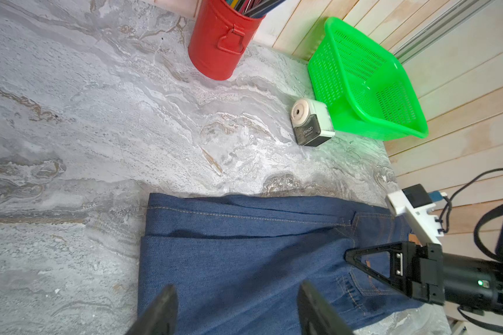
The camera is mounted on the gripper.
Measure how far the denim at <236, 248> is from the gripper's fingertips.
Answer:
177mm.
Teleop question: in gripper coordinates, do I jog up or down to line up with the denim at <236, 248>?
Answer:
Down.
